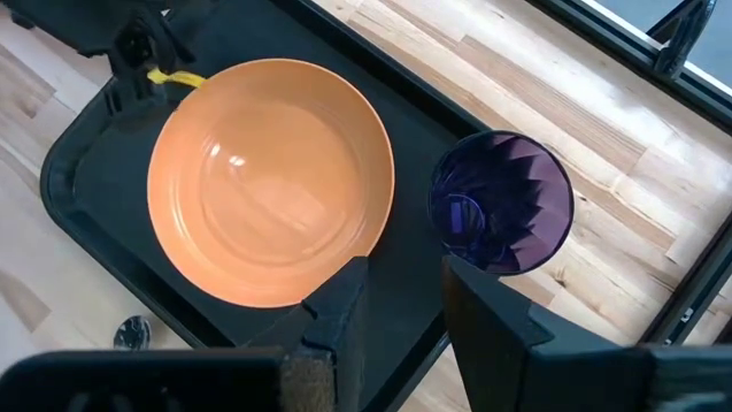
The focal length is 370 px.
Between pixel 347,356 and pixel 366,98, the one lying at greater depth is pixel 366,98.
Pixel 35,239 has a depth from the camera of 419 mm.
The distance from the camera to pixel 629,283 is 366 mm.
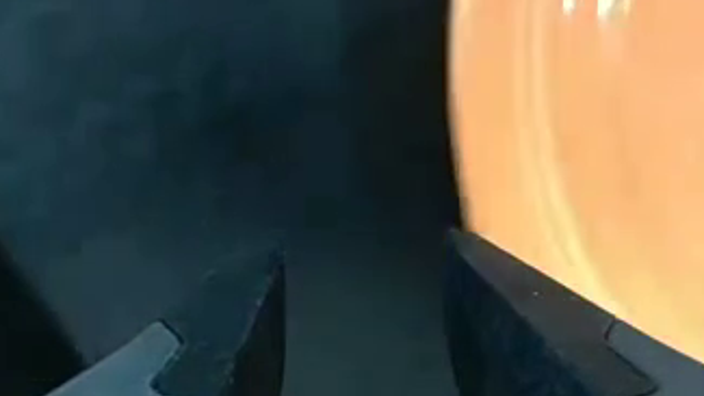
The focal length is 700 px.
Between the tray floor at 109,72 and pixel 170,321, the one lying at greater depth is the tray floor at 109,72.
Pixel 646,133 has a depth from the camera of 139 mm.
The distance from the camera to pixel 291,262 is 143 mm.
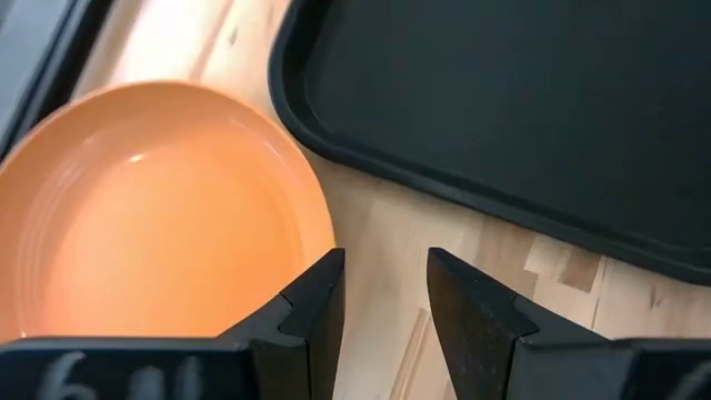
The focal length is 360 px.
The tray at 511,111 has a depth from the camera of 249 mm.
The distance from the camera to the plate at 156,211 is 265 mm.
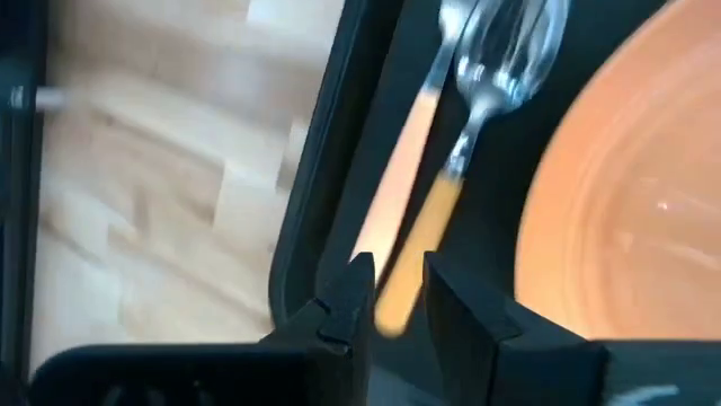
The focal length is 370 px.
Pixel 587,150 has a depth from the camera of 150 mm.
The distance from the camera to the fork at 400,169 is 186 mm.
